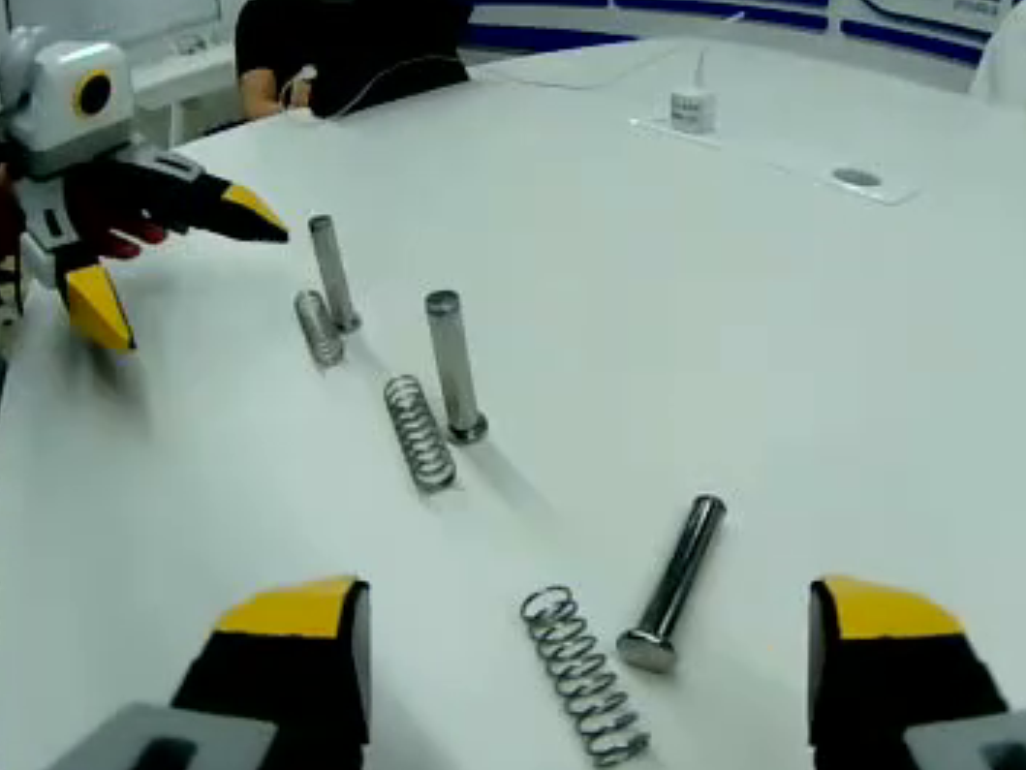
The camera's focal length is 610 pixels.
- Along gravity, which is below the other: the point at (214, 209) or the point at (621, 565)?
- the point at (621, 565)
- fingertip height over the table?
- 3.9 centimeters
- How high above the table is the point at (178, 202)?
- 6.2 centimeters
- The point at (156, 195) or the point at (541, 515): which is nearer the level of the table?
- the point at (541, 515)
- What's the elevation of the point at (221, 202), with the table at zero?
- 5.6 centimeters
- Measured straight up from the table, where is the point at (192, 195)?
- 6.4 centimeters
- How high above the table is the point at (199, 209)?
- 5.5 centimeters
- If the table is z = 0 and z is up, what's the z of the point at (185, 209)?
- 5.7 centimeters
